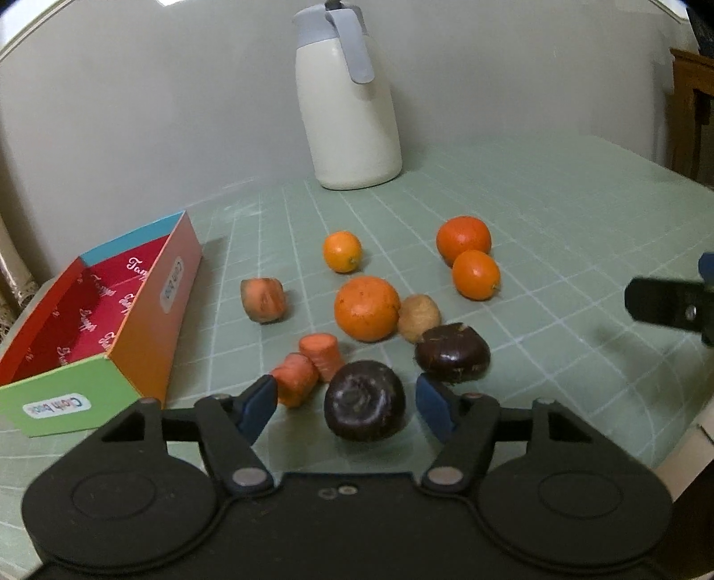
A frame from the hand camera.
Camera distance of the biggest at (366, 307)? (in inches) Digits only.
7.2
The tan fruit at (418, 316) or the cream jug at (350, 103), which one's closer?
tan fruit
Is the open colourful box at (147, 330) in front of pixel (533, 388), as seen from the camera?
no
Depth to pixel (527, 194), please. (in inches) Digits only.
13.1
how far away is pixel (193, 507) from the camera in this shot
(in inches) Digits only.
1.8
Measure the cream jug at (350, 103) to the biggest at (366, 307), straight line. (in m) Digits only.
0.295
